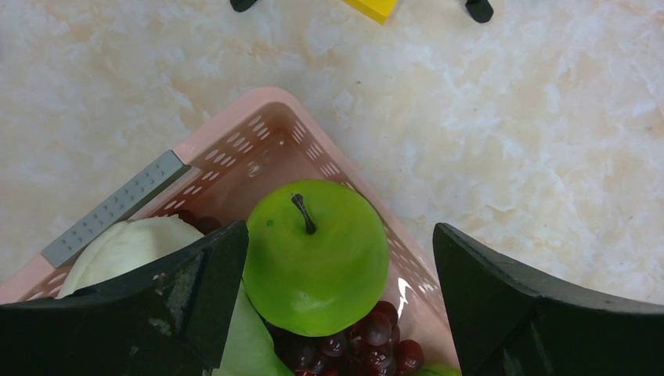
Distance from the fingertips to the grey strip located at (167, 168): 0.092m.
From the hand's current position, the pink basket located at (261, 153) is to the left.
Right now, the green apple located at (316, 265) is 0.018m from the gripper tips.
